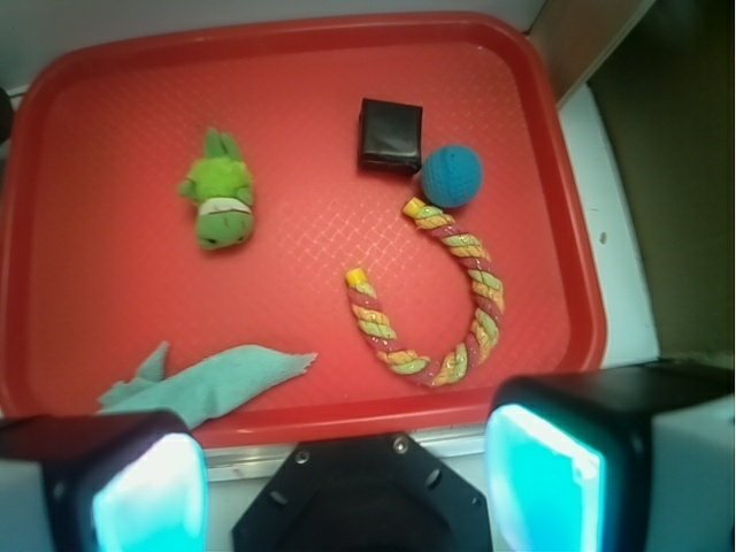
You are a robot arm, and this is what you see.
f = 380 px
Operator: How far from the camera would you say the red tray located at (116, 312) is? Tell me briefly.
Robot: Approximately 25.2 centimetres.
Operator: Which is nearer to the camera, would you say: the rag located at (208, 383) or the point at (107, 161)? Tell me briefly.
Robot: The rag located at (208, 383).
Operator: Range to the point at (182, 252)? Answer in a sentence.
Robot: It's 26.1 centimetres away.
Operator: From the camera, how far is the black box located at (390, 135)? Answer in a sentence.
Robot: It's about 25.7 centimetres away.
Operator: Guess how far the blue ball located at (451, 175) is from the lens. Tell me briefly.
Robot: About 24.2 centimetres.
Operator: dist the black box located at (390, 135) to the point at (454, 489)? Answer in a sentence.
Robot: They're about 22.7 centimetres apart.
Operator: distance between the blue ball located at (451, 175) and the green toy located at (220, 196)? Tell me briefly.
Robot: About 14.9 centimetres apart.
